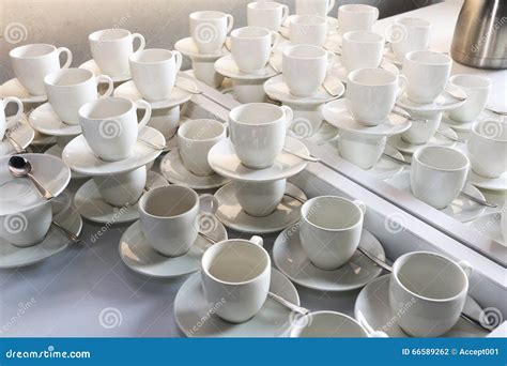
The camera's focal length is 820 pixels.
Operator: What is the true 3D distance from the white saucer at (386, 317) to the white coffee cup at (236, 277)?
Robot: My estimate is 161 millimeters.
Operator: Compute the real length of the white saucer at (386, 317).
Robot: 140 millimeters end to end.
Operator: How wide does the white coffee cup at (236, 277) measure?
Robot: Something like 70 millimeters.
